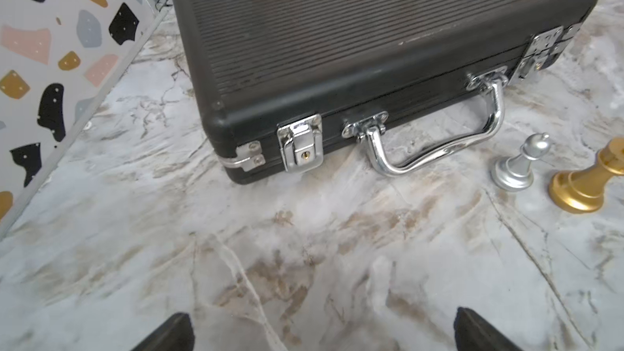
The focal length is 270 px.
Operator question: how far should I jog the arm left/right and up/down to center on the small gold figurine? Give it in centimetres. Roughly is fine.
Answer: In the wrist camera view, aligning the jaws with the small gold figurine takes a move of 16 cm to the right and 1 cm up.
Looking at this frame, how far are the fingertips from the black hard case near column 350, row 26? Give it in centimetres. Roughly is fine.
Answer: The black hard case sits 17 cm from the gripper's fingertips.
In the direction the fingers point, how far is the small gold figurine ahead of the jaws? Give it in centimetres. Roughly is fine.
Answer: Looking down the gripper's axis, the fingertips are behind the small gold figurine by 8 cm.
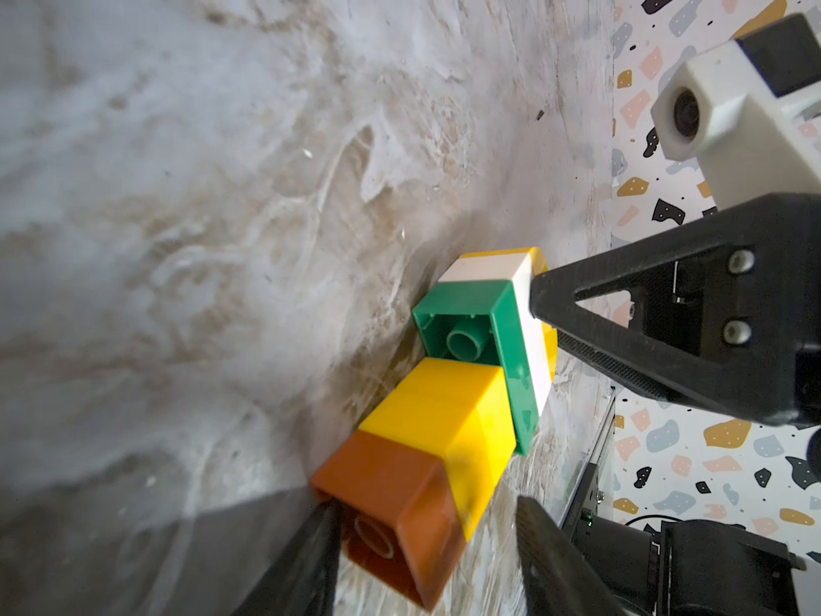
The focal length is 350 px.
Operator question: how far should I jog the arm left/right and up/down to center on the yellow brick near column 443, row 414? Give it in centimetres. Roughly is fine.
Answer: In the wrist camera view, aligning the jaws with the yellow brick near column 443, row 414 takes a move of 0 cm to the right and 2 cm up.
